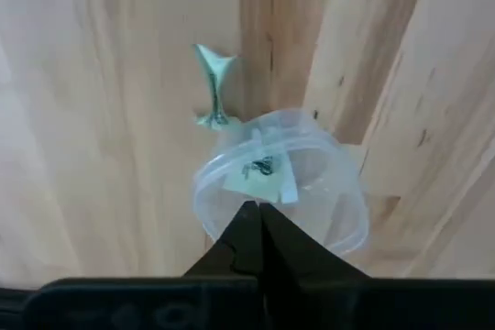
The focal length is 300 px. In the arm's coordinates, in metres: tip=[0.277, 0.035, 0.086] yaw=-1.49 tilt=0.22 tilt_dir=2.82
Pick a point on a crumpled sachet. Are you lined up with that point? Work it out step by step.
Crumpled sachet: pixel (214, 87)
Going straight down, the gripper lands at: (263, 141)
Gap right in the picture: about -0.029 m
Gap up in the picture: about 0.020 m
Picture right, in the arm's axes = (cos(yaw), sin(yaw)) = (cos(-1.49), sin(-1.49)) = (0.081, -0.997)
Picture up, in the arm's axes = (-sin(yaw), cos(yaw)) = (0.997, 0.081)
Move = gap right * picture right + gap up * picture up = -0.029 * (0.081, -0.997) + 0.020 * (0.997, 0.081) = (0.018, 0.031) m
New position = tip + move = (0.277, 0.035) + (0.018, 0.031) = (0.295, 0.066) m
Length of the move = sqrt(0.018^2 + 0.031^2) = 0.036 m
Lined up (within 0.02 m)? 0.036 >= 0.02, so no
